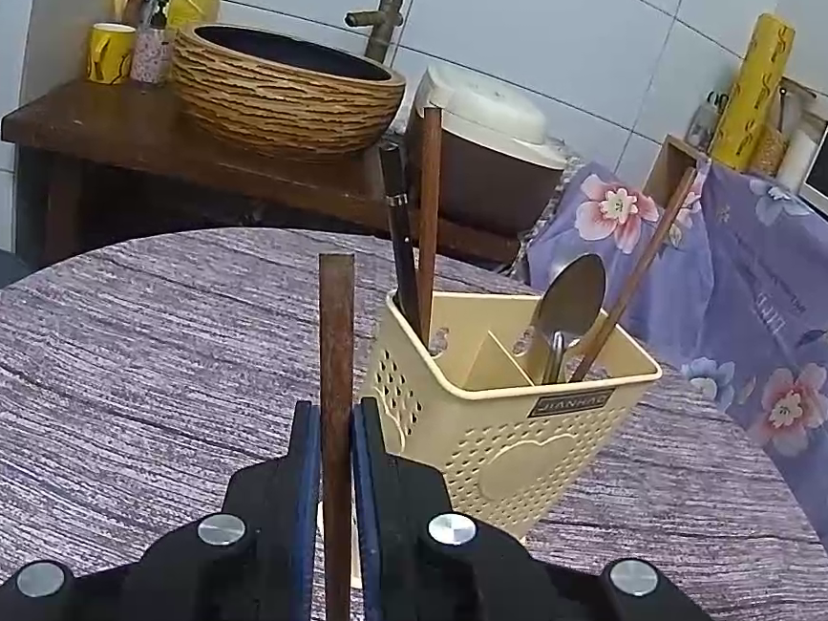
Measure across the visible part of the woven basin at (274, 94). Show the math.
True span ≈ 33.9 cm
Opposite edges: (172, 66), (388, 125)
Span in the image = √((388 − 172)² + (125 − 66)²) = 224 px
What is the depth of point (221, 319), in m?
0.467
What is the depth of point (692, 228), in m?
1.007
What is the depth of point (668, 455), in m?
0.458
